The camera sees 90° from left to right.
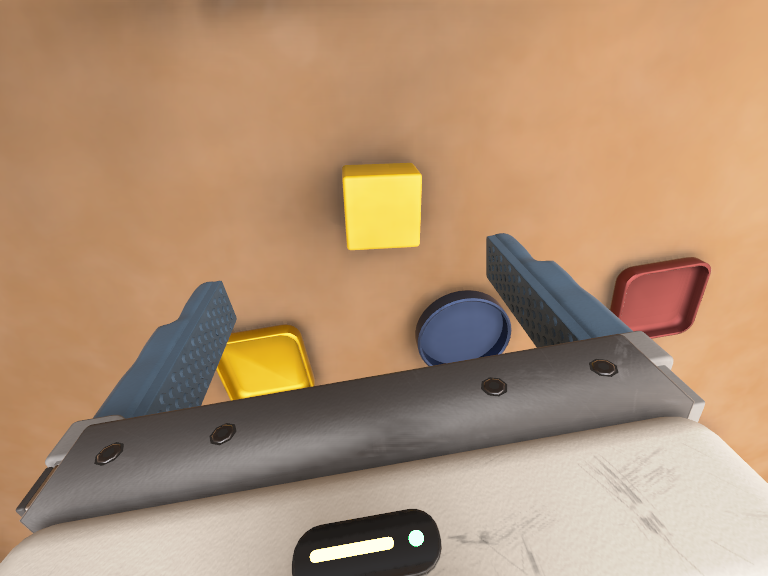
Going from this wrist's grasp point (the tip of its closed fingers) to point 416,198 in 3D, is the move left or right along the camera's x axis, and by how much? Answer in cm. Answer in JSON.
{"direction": "right", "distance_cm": 2.7}

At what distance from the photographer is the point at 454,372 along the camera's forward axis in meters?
0.075

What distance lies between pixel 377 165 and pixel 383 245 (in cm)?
4.4

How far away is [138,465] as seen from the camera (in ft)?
0.217

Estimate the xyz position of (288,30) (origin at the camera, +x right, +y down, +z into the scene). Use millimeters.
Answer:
(-45, -120, 178)

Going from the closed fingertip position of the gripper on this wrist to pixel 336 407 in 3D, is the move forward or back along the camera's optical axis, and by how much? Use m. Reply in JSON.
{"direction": "back", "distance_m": 0.092}

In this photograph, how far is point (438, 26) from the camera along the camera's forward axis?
18.3 cm

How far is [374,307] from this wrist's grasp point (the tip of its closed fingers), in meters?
0.097

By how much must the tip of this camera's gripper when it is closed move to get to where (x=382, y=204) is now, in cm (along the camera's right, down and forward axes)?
(1.0, -3.8, 3.2)

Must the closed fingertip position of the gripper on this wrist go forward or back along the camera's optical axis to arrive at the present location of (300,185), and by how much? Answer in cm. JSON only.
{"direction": "forward", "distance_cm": 5.1}

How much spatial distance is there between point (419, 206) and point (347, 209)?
37 mm

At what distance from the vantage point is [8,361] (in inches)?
9.91

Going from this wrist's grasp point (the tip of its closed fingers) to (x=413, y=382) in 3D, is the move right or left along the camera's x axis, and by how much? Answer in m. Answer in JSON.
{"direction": "right", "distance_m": 0.017}

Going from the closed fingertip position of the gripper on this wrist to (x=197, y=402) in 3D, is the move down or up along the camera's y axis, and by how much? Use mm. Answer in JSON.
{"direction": "down", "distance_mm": 40}

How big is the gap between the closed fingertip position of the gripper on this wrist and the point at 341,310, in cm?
9.8

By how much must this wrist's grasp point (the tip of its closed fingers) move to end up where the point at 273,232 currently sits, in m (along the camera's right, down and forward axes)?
(-0.055, -0.029, 0.063)

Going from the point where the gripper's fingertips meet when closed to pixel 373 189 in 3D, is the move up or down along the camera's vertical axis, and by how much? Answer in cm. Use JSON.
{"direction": "up", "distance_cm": 4.5}

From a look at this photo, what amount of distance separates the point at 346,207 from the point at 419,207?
3.8 centimetres

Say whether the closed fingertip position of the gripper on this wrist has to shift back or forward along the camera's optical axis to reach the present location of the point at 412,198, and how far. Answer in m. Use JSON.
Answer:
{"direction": "forward", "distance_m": 0.032}

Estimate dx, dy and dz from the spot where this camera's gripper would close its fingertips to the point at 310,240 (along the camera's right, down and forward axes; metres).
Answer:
(-0.034, -0.024, 0.067)
